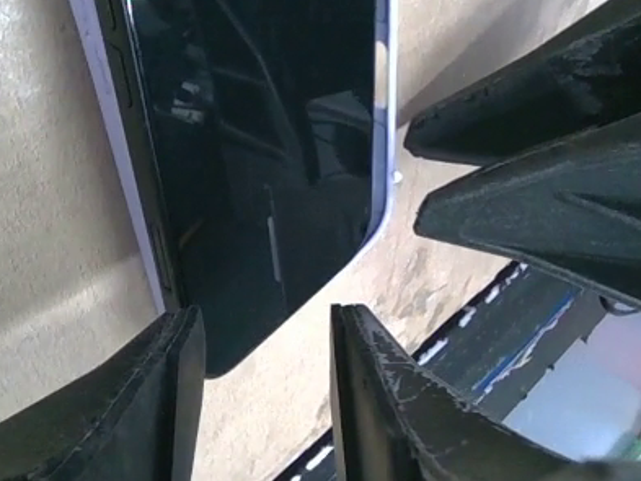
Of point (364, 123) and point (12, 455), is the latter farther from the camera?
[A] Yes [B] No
B
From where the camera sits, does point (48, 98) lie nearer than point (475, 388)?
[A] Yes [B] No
A
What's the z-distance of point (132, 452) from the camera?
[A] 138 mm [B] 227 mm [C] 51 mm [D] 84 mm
D
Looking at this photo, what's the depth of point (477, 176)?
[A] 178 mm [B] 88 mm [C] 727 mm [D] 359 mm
A
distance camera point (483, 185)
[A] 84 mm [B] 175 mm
B
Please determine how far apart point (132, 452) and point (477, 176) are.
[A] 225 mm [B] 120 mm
B
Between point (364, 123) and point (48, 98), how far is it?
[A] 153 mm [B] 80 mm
B
